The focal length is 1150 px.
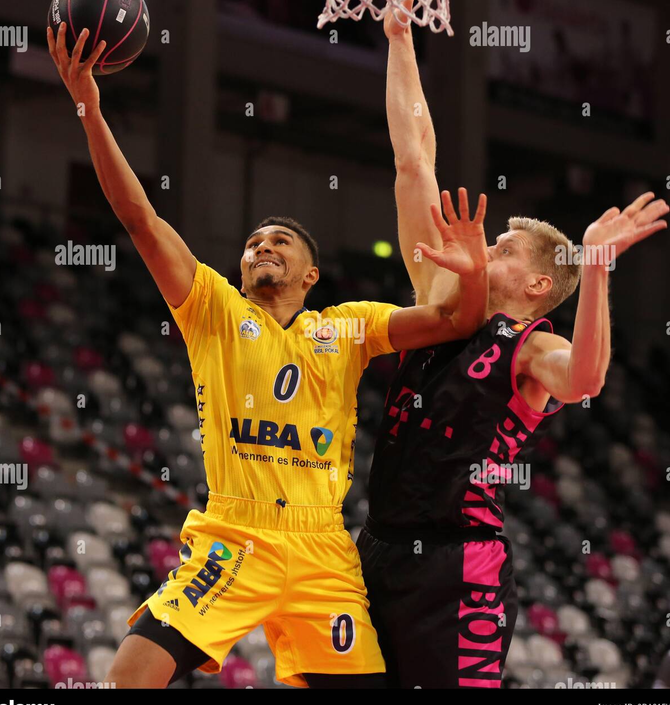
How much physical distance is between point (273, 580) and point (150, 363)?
8973 mm

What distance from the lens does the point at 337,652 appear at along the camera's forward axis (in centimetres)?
383

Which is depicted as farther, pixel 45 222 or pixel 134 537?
pixel 45 222

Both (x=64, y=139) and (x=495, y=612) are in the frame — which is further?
(x=64, y=139)

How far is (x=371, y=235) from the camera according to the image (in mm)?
19114

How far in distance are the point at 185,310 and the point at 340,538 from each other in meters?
0.96

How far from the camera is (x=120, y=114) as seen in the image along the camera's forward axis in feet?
53.4

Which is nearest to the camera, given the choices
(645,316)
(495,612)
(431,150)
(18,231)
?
(495,612)

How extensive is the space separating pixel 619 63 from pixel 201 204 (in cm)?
776

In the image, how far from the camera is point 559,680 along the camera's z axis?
1013cm

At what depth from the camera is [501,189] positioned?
764 inches

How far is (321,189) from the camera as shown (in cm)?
1863

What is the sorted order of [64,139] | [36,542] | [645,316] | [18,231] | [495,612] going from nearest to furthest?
1. [495,612]
2. [36,542]
3. [18,231]
4. [64,139]
5. [645,316]

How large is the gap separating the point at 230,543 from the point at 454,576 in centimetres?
77

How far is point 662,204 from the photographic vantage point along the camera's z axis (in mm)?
3675

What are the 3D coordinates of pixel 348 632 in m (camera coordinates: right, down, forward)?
(0.04, 0.94, 3.85)

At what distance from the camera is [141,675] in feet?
11.5

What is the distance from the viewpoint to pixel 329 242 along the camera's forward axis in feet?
61.2

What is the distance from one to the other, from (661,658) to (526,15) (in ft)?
31.7

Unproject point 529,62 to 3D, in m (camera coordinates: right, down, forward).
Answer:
(2.86, -4.27, 16.98)

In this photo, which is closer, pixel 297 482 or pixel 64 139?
pixel 297 482

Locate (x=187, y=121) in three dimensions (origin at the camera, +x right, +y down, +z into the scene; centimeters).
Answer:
(-177, -277, 1385)

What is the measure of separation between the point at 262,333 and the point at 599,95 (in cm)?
1481
